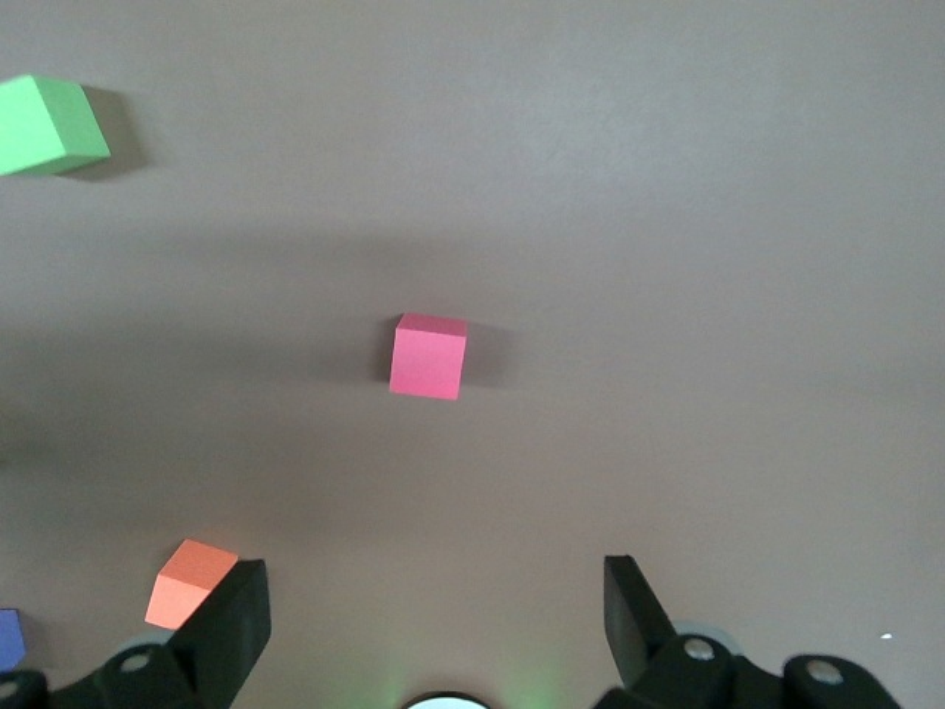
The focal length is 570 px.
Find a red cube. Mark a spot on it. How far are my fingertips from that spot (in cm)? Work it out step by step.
Where the fingertips would meet: at (438, 564), depth ≈ 16.4 cm
Red cube: at (427, 356), depth ≈ 49.3 cm
Ahead = object depth - fingertip depth = 49.3 - 16.4 = 32.9 cm
Right of the fingertips ≈ -3.1 cm
Down from the fingertips ≈ -6.0 cm
Total distance = √(ahead² + right² + down²) = √(32.9² + (-3.1)² + (-6.0)²) = 33.6 cm
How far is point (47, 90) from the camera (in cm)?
45.3
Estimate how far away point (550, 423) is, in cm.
57.7
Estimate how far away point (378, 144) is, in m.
0.498
